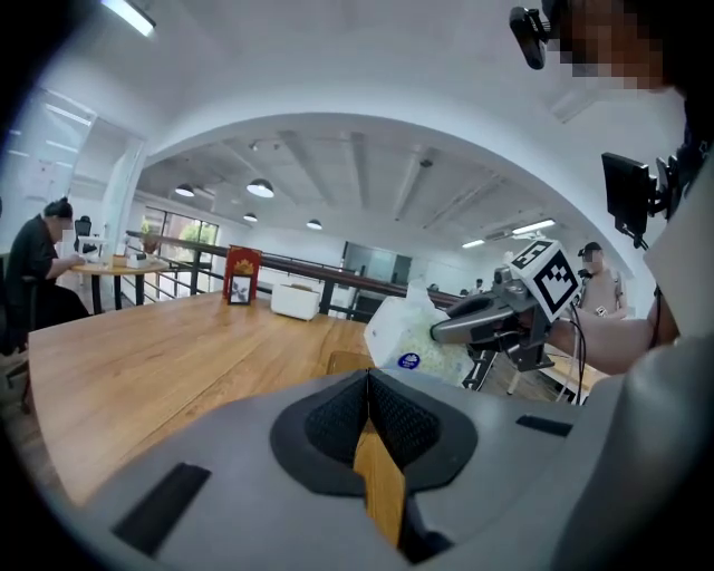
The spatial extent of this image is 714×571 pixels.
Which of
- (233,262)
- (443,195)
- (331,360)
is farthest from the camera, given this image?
(443,195)

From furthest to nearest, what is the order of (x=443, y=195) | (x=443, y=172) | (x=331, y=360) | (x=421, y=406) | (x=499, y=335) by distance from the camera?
(x=443, y=195) > (x=443, y=172) > (x=331, y=360) > (x=499, y=335) > (x=421, y=406)

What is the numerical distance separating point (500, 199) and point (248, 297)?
16.618 ft

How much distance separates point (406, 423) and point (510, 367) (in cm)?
369.6

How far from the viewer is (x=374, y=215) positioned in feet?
21.57

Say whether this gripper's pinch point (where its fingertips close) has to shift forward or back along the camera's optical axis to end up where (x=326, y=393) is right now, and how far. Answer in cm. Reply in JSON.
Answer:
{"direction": "back", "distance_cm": 3.6}

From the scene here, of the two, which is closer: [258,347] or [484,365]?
[258,347]

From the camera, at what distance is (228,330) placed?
478mm

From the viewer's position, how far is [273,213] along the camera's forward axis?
6.37 metres

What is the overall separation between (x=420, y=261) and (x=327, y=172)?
4662 mm

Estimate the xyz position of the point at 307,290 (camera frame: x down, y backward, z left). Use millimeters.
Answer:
(35, -840, 281)

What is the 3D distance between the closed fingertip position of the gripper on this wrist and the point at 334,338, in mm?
590

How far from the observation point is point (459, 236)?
6.05 metres

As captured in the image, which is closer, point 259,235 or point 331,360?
point 331,360

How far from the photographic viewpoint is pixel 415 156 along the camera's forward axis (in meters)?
3.04

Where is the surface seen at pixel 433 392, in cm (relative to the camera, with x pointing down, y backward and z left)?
(5.4, -7.2, -3.5)

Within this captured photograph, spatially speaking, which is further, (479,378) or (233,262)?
(479,378)

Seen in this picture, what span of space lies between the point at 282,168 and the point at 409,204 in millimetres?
4197

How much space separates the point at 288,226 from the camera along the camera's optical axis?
256.43 inches

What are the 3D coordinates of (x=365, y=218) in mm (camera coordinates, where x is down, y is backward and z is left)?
(-2658, -6596, -116)

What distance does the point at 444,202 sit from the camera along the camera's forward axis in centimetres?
447.3

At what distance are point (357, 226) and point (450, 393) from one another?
7.01 meters

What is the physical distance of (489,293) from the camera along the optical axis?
0.22 m

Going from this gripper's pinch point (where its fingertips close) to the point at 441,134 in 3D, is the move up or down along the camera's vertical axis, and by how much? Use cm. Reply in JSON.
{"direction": "up", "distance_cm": 119.3}

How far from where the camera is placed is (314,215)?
653.7 centimetres

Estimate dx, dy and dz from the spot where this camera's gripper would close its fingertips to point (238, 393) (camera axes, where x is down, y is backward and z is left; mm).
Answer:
(171, -156, 262)

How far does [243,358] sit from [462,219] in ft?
20.52
